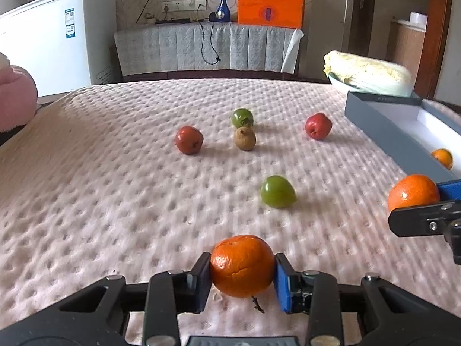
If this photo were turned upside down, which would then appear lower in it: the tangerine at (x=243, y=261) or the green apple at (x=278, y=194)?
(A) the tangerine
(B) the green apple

B

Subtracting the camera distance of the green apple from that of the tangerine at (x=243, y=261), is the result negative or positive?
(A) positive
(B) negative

B

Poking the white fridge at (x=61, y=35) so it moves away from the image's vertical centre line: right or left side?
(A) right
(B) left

A

